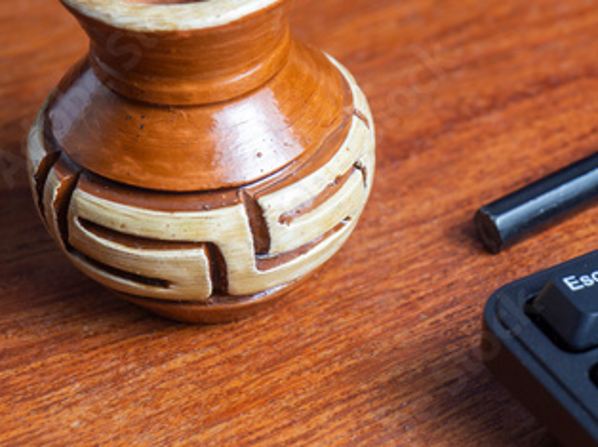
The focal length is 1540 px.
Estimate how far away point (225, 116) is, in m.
0.25
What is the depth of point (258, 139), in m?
0.25
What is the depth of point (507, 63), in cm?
32.3
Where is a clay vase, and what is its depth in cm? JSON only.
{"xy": [195, 105], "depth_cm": 24.7}
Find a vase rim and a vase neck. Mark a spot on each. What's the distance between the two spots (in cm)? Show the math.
Vase rim: at (181, 12), depth ≈ 22.9 cm
Vase neck: at (191, 59), depth ≈ 23.8 cm
Difference in the image plane ≈ 0.7 cm
Depth difference = 23.8 − 22.9 = 0.9 cm
Distance = √(difference in the image plane² + depth difference²) = √(0.7² + 0.9²) = 1.1 cm
